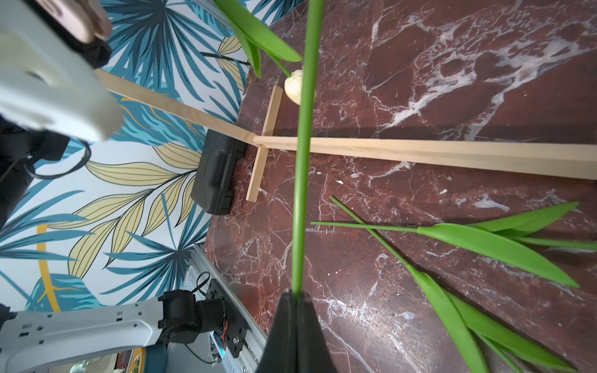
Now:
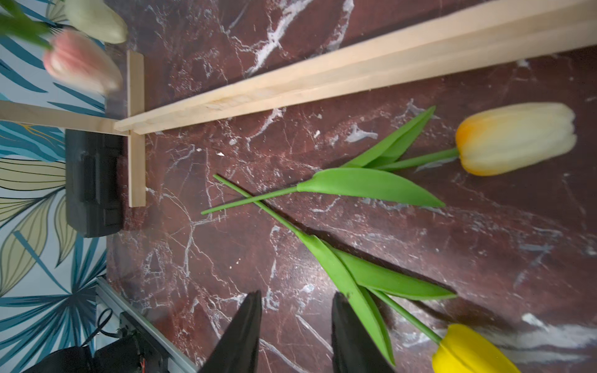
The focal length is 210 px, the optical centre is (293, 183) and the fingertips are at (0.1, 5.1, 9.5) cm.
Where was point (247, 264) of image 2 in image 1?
[346, 277]
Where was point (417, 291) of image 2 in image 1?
[532, 353]
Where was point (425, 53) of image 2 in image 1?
[580, 165]
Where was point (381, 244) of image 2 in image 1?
[496, 301]
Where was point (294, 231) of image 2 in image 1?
[404, 264]
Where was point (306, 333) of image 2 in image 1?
[396, 353]
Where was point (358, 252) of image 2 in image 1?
[469, 301]
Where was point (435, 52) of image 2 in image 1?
[590, 166]
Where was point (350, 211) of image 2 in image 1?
[466, 264]
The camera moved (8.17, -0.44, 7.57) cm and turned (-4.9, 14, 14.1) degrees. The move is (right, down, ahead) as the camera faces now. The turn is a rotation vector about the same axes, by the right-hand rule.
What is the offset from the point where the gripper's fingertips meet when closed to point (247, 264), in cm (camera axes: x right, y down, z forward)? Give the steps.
In image 1: (346, 277)
Lens distortion: small
Corrected for the turn = (346, 277) rotated by (4.9, -14, -14.1) degrees = (311, 245)
Disparity in x = 311 - 247 = 64 px
Pixels from centre = 311 - 293 = 18 px
Depth = (focal length · move right - pixels from centre · move ahead) / disparity = (210 · 8.17 - 18 · 7.57) / 64 = (1715.7 - 136.26) / 64 = 1579.44 / 64 = 24.7 cm
Right of the camera ≈ -5.4 cm
Down from the camera ≈ 8.9 cm
From the fingertips = (right, down, depth) - fingertips = (-5.4, 8.9, 24.7) - (0.1, 5.1, 9.5) = (-5.5, 3.8, 15.2) cm
Would closing now pinch that exact spot? no
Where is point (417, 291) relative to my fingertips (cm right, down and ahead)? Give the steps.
In image 1: (532, 353)
Lens distortion: small, but non-square pixels can throw off triangulation
Depth ≈ 14.6 cm
Right of the camera ≈ 8.6 cm
Down from the camera ≈ 7.0 cm
From the fingertips = (right, down, depth) - fingertips = (8.6, 7.0, 14.6) - (0.1, 5.1, 9.5) = (8.5, 1.9, 5.1) cm
Would closing now pinch that exact spot? no
